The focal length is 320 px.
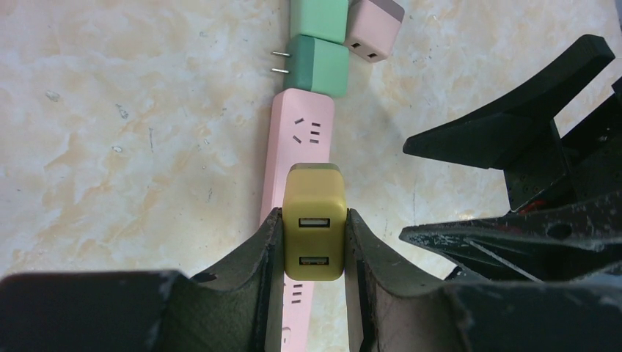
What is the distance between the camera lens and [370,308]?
66 mm

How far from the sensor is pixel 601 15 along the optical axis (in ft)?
1.404

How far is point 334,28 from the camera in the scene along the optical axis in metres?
0.244

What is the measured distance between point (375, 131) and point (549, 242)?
17.8 cm

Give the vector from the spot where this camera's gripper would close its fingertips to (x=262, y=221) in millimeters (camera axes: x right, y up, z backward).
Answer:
(-42, -16, -99)

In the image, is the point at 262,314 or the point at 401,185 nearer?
the point at 262,314

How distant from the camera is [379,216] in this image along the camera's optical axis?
1.014 ft

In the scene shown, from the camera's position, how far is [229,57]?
23.9 cm

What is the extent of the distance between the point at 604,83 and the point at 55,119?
2.089 ft

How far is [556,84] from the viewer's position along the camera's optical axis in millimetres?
178

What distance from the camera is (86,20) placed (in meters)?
0.200

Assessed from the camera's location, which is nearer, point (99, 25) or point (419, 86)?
point (99, 25)

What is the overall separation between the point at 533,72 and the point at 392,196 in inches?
9.87

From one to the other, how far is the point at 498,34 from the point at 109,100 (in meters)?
0.387

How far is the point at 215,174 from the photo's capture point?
24.2cm

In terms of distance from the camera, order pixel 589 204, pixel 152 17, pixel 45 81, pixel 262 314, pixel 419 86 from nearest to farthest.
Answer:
pixel 262 314 < pixel 589 204 < pixel 45 81 < pixel 152 17 < pixel 419 86

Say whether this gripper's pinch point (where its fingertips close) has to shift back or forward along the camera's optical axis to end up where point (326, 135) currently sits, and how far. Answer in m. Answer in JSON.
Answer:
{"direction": "forward", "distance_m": 0.098}

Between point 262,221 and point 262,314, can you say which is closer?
point 262,314

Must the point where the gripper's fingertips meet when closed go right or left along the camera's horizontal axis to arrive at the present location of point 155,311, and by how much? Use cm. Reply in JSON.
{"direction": "left", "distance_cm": 1.6}

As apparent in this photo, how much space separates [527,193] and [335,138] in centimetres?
15.0

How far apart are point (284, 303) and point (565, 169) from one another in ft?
0.676

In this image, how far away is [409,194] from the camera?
0.322m

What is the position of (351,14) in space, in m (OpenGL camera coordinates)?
(0.029, 0.132, -0.257)

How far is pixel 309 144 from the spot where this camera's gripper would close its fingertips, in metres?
0.102

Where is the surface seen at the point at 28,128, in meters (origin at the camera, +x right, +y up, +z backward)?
(-0.178, 0.029, -0.194)

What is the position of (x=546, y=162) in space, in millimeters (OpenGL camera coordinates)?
(144, 8, -196)

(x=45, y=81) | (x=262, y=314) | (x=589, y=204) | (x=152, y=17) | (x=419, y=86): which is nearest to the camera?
(x=262, y=314)
